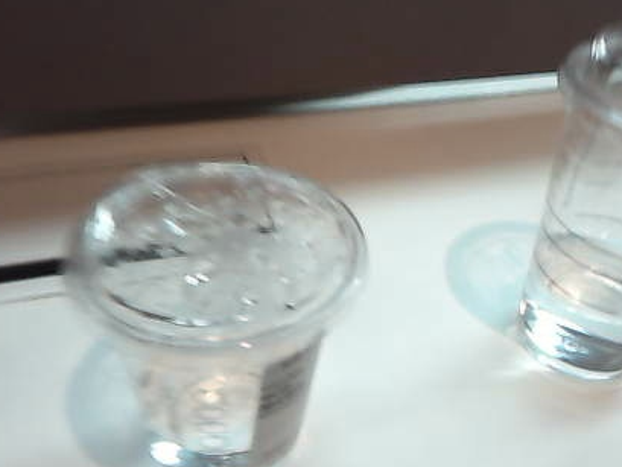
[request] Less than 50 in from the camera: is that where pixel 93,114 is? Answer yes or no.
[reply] Yes
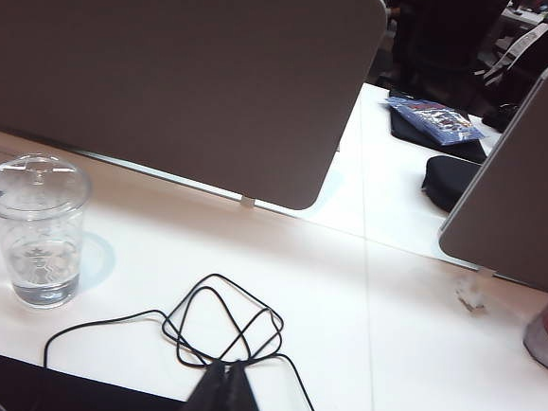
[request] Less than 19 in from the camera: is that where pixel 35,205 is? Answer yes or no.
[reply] Yes
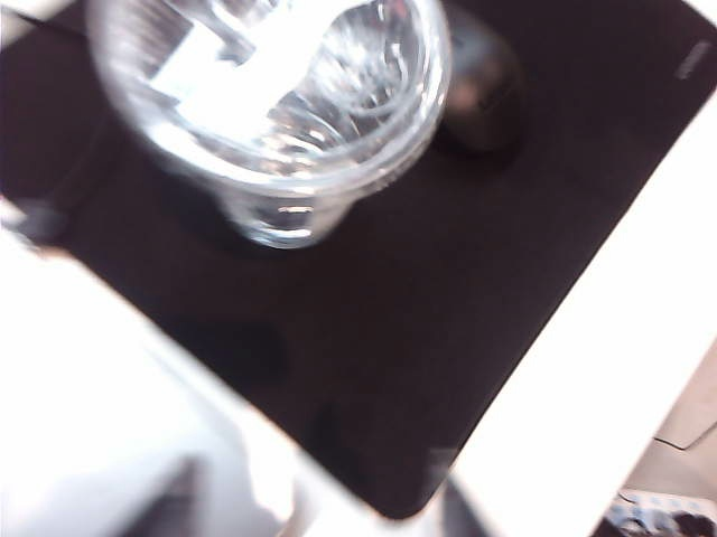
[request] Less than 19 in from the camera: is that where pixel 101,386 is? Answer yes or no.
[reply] Yes
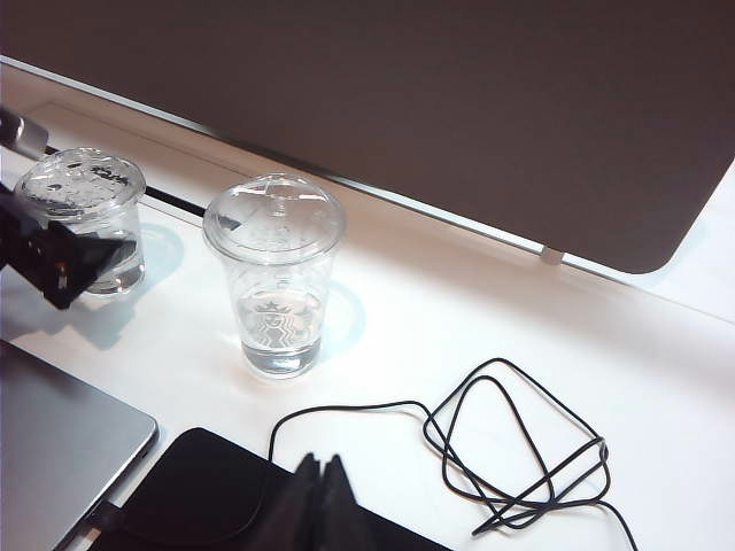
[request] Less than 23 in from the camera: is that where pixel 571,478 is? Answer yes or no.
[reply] Yes
